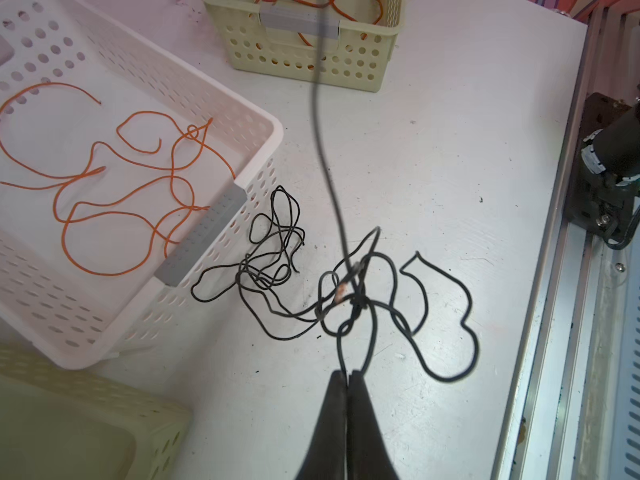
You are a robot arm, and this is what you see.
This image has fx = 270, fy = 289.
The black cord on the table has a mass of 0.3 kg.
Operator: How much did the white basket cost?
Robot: I can't tell the basket's price from what I see.
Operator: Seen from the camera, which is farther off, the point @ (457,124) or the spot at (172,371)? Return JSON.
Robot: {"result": "point @ (457,124)"}
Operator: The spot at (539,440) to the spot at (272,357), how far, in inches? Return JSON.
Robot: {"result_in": 9.7}
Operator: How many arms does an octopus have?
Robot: An octopus has eight arms.
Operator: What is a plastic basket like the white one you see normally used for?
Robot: Holding and sorting small items
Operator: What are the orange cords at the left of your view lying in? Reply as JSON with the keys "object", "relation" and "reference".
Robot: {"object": "orange cords", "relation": "in", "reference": "white basket"}
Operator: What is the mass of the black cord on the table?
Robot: 0.3 kg
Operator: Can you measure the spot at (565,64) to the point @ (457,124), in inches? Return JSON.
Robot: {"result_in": 8.4}
